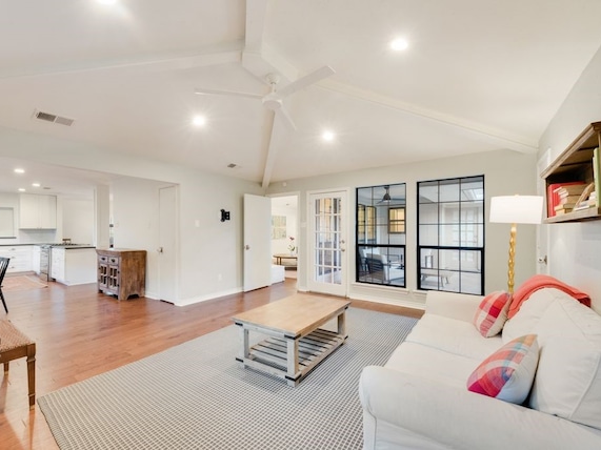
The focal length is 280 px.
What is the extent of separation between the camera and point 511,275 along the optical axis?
3.06 m

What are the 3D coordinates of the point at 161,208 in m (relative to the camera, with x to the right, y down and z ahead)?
(-2.47, -0.29, 4.90)

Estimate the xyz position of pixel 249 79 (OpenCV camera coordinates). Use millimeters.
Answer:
(-517, -1470, 2835)

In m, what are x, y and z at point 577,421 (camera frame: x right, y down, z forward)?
(0.97, 0.69, 1.06)

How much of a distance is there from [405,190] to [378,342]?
99.2 inches

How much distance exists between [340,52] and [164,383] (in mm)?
3047

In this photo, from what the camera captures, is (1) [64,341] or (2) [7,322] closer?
(2) [7,322]

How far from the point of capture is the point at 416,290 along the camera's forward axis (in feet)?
14.8

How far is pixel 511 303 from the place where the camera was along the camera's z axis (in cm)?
233

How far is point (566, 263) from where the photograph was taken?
2.46 m

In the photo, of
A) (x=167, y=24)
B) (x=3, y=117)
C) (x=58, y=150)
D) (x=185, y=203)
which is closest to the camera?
(x=167, y=24)

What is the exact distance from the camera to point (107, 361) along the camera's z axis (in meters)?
2.59

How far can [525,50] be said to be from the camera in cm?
202

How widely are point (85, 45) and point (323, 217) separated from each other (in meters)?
4.18

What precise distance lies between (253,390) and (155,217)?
3.90 meters

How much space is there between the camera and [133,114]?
310 cm

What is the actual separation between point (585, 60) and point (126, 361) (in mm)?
4328

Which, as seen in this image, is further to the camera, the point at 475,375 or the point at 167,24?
the point at 167,24

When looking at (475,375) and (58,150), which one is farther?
(58,150)

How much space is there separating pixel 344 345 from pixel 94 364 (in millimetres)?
2422

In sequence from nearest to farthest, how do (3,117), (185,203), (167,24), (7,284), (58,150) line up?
(167,24), (3,117), (58,150), (185,203), (7,284)

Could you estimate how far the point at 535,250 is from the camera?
145 inches

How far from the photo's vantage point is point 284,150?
469 centimetres
